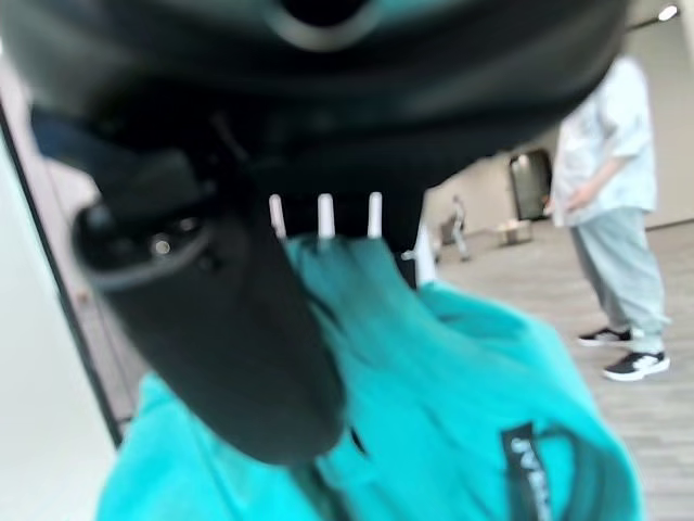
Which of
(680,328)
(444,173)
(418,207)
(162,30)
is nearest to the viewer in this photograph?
(162,30)

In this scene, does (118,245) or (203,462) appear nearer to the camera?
(118,245)

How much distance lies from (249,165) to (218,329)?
3.1 centimetres

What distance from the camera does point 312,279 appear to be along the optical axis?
93mm

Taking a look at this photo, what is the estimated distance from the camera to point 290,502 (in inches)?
3.37

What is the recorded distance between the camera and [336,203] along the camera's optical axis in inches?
4.28

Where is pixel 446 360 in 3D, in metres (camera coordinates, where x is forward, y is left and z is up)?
(0.088, -0.027, -0.024)

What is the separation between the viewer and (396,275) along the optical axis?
9.7cm

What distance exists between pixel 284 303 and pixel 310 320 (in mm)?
10

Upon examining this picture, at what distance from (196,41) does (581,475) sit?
0.125 metres

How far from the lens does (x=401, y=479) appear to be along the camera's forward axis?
85mm

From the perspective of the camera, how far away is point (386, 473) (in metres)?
0.085

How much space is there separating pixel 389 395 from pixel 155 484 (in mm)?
69

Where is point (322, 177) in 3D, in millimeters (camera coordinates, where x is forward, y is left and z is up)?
(67, 5, 19)

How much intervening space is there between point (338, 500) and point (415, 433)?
0.088 feet

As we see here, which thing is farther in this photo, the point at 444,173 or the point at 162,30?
the point at 444,173

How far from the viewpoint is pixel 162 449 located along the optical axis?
9.2 cm

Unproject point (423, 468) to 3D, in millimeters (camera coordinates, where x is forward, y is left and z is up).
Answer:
(86, -20, -51)

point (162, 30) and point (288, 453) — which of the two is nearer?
point (162, 30)

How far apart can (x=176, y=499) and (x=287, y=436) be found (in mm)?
41

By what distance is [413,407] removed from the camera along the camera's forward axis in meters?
0.086

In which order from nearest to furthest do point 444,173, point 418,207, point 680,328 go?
point 444,173
point 418,207
point 680,328

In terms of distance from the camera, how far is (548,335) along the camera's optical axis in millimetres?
99
